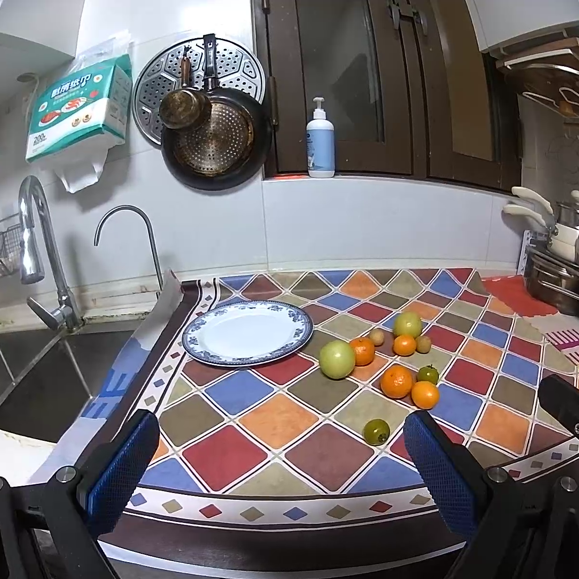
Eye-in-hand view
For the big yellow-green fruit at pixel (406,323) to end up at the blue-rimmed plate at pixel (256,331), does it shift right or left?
Left

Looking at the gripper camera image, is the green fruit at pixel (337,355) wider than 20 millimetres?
Yes

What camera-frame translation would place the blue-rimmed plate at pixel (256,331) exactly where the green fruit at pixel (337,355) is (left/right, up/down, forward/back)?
113 millimetres right, 29 millimetres down and 136 millimetres back

